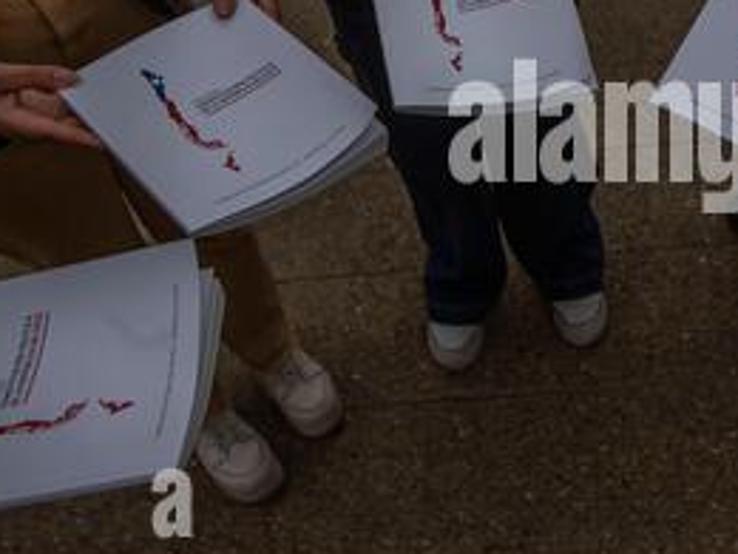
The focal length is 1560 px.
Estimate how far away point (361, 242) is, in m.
2.399
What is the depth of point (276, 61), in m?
1.637
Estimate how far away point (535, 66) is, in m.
1.618
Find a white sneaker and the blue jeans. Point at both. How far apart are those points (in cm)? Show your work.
White sneaker: at (239, 458), depth ≈ 204.3 cm
Blue jeans: at (427, 160), depth ≈ 191.8 cm
Gap in the image plane ≈ 46.7 cm
Depth gap = 204.3 − 191.8 = 12.5 cm
Straight-line distance = √(gap in the image plane² + depth gap²) = √(46.7² + 12.5²) = 48.3 cm
